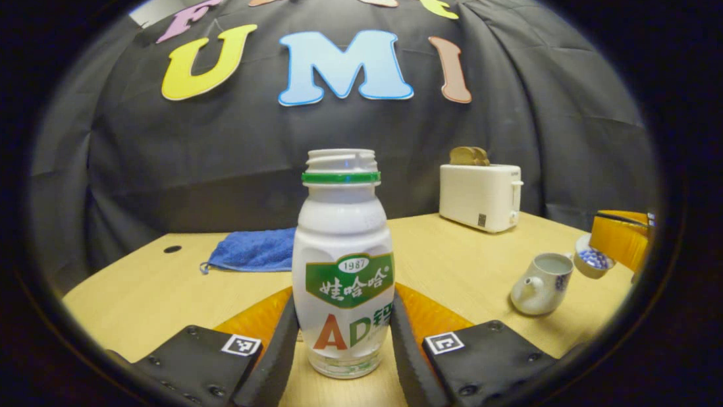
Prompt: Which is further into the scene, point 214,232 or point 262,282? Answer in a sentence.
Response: Ranking point 214,232 and point 262,282 by depth, the farther comes out as point 214,232.

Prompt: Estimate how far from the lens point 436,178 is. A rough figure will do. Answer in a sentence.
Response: From the viewpoint of this photo, point 436,178 is 61 centimeters away.

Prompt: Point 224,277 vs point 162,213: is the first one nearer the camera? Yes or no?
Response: Yes.

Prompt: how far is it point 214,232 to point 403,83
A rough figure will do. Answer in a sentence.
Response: The actual distance between point 214,232 and point 403,83 is close to 78 centimeters.

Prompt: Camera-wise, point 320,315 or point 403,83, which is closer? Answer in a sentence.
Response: Depth-wise, of point 320,315 and point 403,83, the nearer is point 320,315.

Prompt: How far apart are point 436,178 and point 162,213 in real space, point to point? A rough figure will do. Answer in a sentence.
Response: A straight line from point 436,178 to point 162,213 would be 95 centimeters long.

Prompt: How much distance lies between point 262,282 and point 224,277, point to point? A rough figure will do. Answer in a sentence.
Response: From point 262,282 to point 224,277 it is 8 centimeters.

